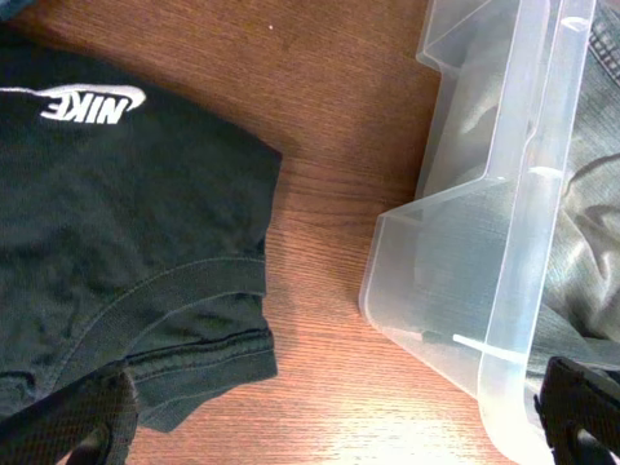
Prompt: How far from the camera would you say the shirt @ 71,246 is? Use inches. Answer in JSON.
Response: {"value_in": 7.0}

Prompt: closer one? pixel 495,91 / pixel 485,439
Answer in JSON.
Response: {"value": "pixel 495,91"}

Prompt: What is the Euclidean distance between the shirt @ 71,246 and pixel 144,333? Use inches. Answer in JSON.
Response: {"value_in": 1.8}

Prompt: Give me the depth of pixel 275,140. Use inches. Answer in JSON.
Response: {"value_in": 9.5}

